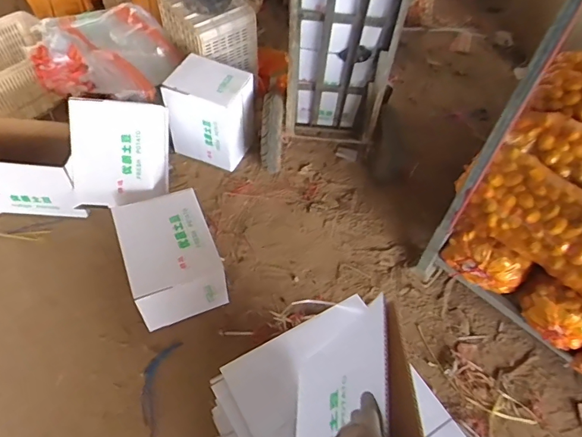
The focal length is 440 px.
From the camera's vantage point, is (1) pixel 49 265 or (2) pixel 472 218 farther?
(1) pixel 49 265

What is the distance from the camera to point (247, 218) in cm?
173.9

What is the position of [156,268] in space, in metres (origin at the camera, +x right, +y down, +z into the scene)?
(-0.413, 0.155, 1.387)

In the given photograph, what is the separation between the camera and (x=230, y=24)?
5.774 ft

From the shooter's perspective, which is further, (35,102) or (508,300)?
(35,102)

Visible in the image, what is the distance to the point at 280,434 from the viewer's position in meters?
0.93

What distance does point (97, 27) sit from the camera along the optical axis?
6.460 feet

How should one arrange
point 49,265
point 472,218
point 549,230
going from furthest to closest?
point 49,265
point 472,218
point 549,230

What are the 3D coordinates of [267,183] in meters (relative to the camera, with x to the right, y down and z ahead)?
(-0.097, -0.148, 1.854)

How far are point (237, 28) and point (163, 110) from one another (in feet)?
1.52

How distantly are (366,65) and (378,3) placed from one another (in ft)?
0.80

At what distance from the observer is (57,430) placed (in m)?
1.32

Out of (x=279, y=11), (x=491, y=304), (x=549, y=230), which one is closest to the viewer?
(x=549, y=230)

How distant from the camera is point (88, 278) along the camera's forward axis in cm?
156.2

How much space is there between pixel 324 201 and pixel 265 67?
780 mm

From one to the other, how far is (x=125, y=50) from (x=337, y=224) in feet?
3.63

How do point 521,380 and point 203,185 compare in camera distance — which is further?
point 203,185

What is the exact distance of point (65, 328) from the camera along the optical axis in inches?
58.43

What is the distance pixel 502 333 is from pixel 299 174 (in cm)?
97.8

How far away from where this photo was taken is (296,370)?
102.4cm

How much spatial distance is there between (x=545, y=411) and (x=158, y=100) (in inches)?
67.53

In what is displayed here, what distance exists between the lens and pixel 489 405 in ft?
4.38

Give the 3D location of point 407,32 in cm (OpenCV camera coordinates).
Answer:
(68.7, -109.2, 255.0)
